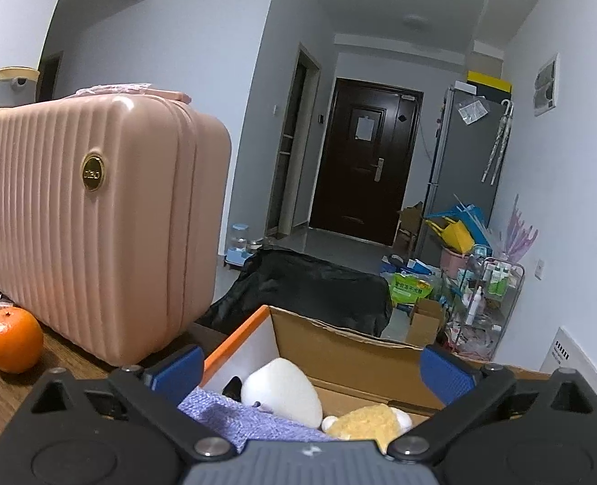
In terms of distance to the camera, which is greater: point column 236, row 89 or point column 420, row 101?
point column 420, row 101
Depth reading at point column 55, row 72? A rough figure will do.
3.0 m
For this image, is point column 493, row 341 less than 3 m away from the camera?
yep
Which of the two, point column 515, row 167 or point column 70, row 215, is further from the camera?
point column 515, row 167
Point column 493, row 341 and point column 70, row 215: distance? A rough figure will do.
1.9 m
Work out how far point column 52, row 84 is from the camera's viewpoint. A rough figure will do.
3.1 m
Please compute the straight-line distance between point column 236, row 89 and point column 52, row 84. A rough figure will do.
2.8 m
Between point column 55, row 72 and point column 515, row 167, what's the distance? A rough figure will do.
4.9 m
